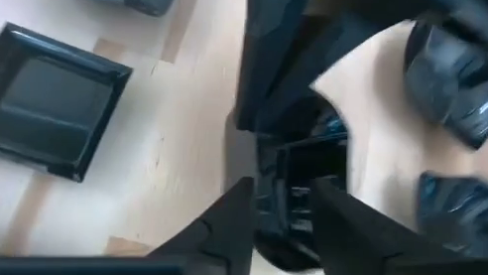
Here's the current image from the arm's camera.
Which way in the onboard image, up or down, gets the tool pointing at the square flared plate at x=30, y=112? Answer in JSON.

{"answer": "up"}

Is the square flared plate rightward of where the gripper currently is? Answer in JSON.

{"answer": false}

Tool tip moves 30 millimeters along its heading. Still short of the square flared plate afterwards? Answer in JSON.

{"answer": true}

